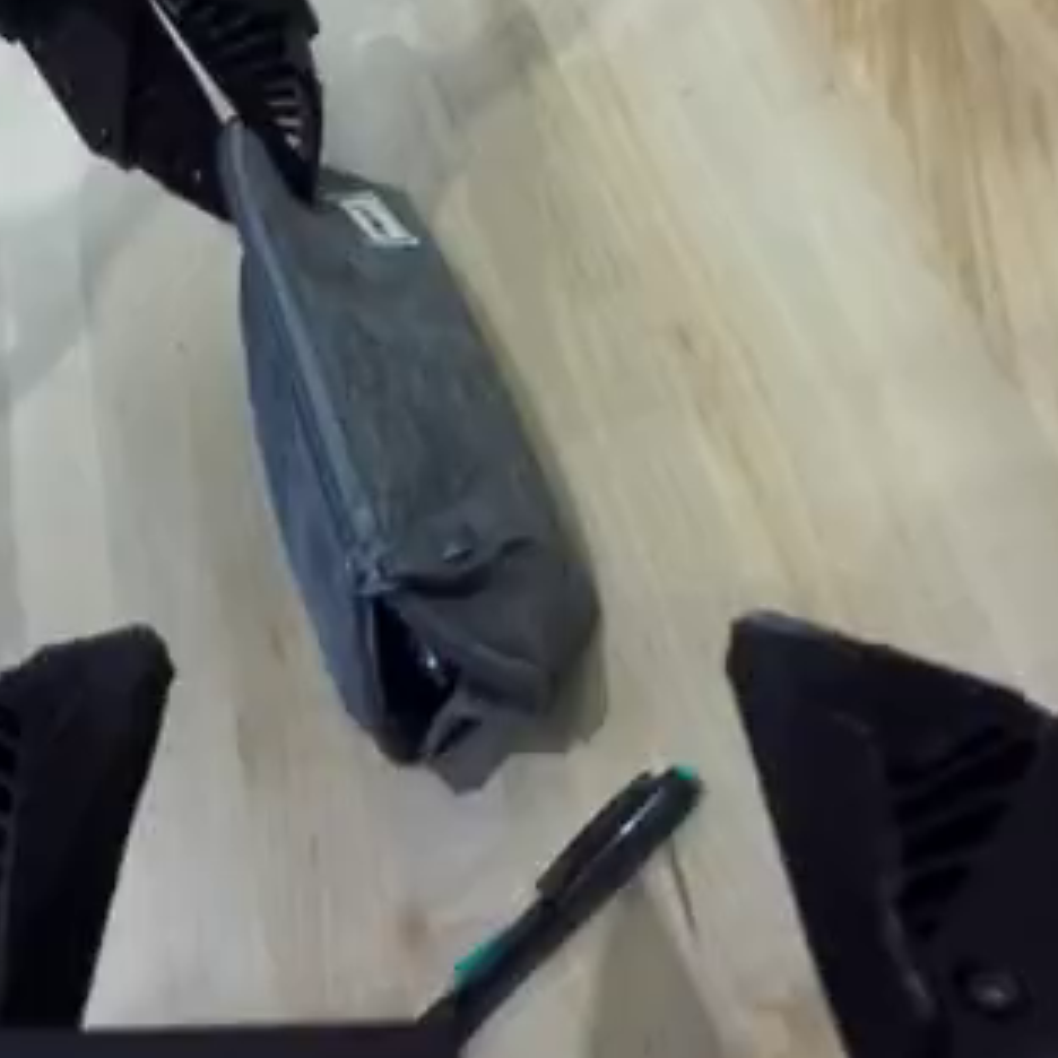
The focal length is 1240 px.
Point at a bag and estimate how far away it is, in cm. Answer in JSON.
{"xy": [439, 571], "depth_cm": 33.3}
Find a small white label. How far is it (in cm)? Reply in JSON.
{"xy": [364, 205], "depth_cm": 44.1}
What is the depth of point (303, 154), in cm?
42.4
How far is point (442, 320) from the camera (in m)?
0.405
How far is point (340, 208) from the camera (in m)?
0.436
